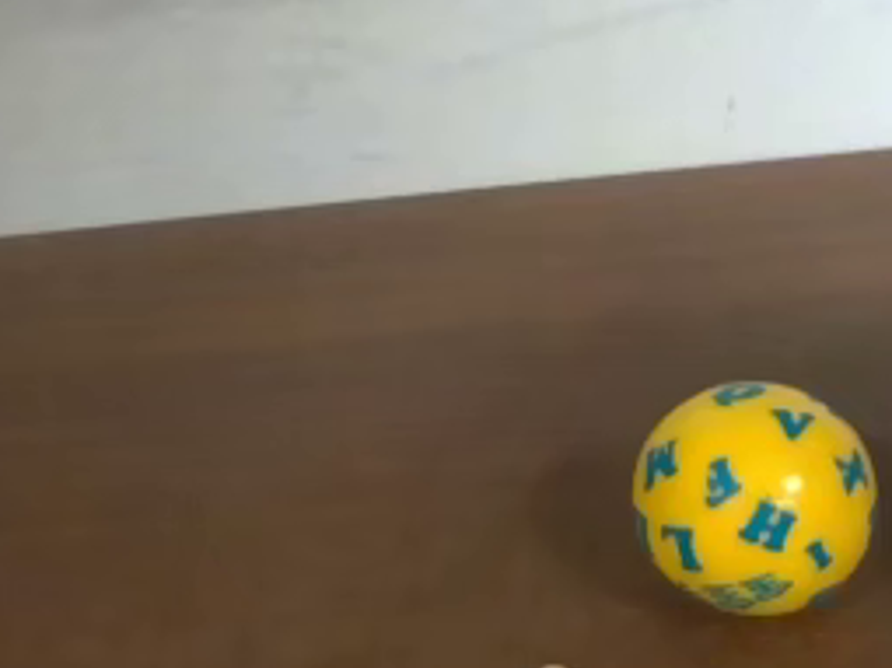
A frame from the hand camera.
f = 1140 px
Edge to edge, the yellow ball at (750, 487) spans 6.7cm.
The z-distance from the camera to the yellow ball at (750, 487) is 31.4cm.
